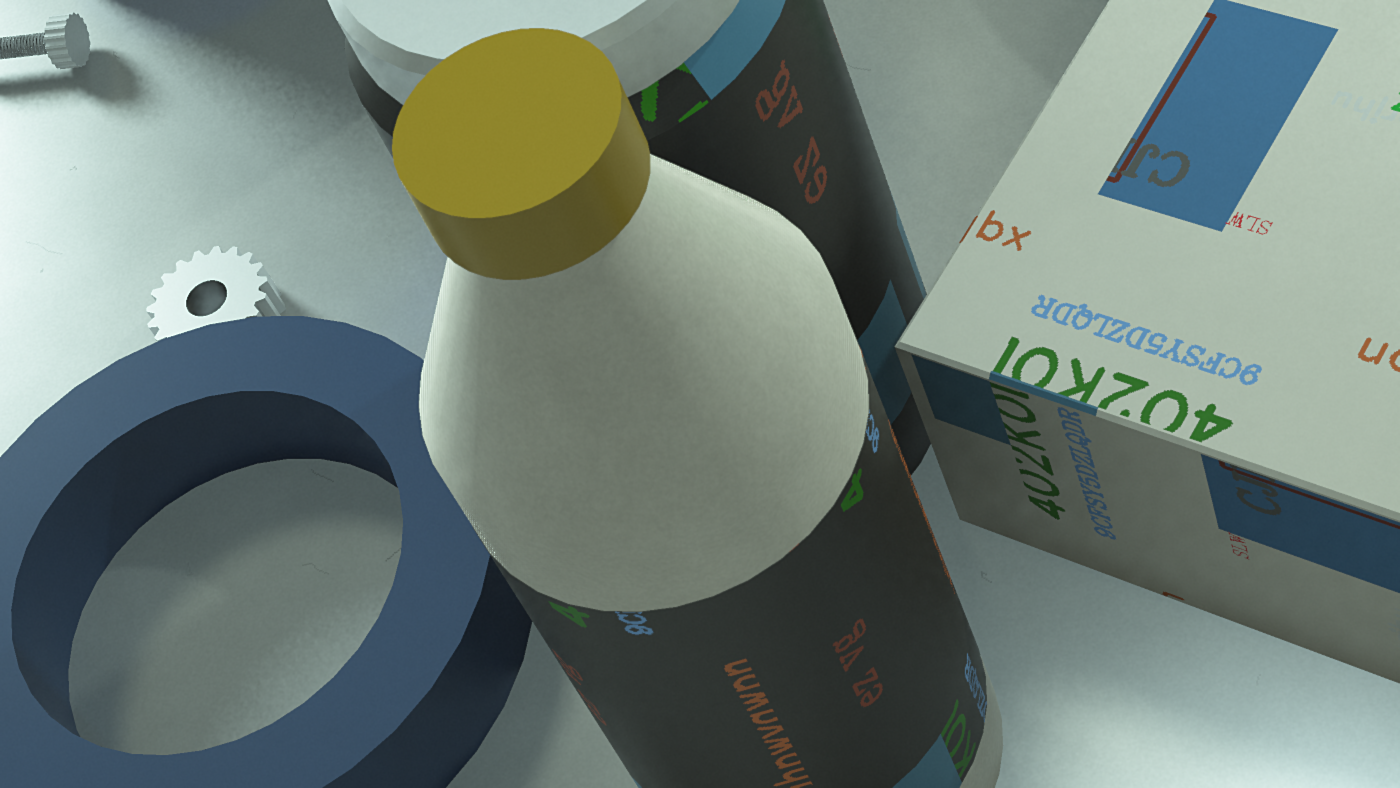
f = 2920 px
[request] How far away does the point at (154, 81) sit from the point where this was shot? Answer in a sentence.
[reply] The distance between the lens and the point at (154, 81) is 63.8 centimetres.
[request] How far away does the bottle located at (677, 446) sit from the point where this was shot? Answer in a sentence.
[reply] The distance between the lens and the bottle located at (677, 446) is 38.2 centimetres.
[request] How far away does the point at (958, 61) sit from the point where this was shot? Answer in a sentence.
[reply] The distance between the lens and the point at (958, 61) is 57.9 centimetres.
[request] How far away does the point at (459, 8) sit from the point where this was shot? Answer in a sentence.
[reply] The distance between the lens and the point at (459, 8) is 42.3 centimetres.
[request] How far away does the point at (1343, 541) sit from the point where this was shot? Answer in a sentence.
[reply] The distance between the lens and the point at (1343, 541) is 44.8 centimetres.
